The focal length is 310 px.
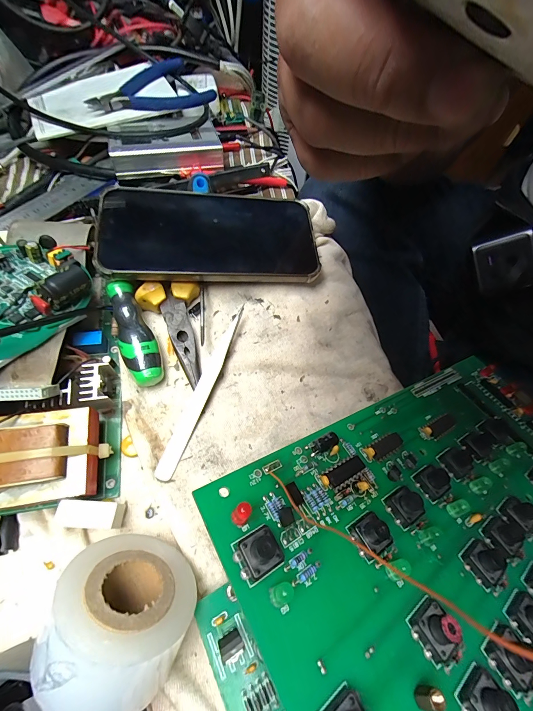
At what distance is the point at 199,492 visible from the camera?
107 millimetres

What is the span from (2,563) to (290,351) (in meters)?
0.208

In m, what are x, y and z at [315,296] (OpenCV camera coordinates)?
(0.040, -0.048, 0.249)

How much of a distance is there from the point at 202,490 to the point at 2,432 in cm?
12.5

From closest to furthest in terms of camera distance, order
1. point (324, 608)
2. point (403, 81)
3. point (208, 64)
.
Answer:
1. point (403, 81)
2. point (324, 608)
3. point (208, 64)

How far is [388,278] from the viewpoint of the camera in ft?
0.993

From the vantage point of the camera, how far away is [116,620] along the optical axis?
0.121 m

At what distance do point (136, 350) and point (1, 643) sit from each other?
16.3cm

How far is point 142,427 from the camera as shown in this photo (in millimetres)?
197

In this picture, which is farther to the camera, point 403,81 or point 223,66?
point 223,66

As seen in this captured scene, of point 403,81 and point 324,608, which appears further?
point 324,608

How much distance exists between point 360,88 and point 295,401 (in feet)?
0.542

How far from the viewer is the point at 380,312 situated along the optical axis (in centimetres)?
29.2

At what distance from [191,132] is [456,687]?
40.1cm

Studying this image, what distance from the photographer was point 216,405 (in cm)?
21.3

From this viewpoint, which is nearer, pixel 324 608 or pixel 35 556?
pixel 324 608

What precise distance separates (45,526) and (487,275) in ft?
1.296

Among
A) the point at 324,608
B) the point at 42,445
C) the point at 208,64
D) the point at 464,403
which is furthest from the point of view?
the point at 208,64

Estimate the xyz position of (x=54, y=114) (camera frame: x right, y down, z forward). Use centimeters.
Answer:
(-19.6, -22.2, 28.1)

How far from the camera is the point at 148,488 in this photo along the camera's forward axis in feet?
0.620

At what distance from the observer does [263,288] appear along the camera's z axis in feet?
0.798

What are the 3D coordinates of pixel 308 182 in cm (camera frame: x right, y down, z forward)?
(4.8, -19.9, 35.0)

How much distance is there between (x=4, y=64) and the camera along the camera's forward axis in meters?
0.301
